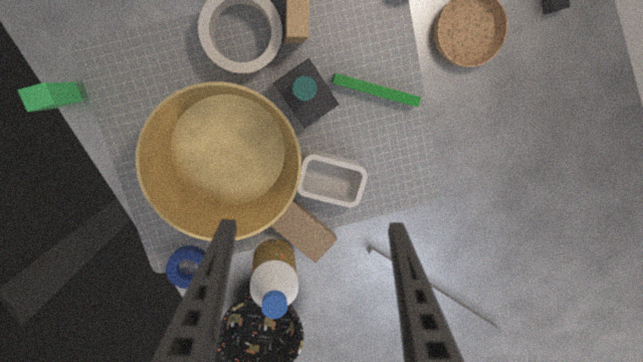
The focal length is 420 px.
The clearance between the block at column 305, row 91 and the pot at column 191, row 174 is 0.6 inches.
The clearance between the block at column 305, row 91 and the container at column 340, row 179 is 1.5 inches.
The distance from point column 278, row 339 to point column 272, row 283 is 8.0 inches.
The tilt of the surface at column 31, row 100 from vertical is 90 degrees.
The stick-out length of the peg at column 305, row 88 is 2.0 inches.
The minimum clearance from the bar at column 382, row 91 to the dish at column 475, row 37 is 2.5 inches.
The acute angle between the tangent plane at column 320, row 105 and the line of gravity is 90 degrees.
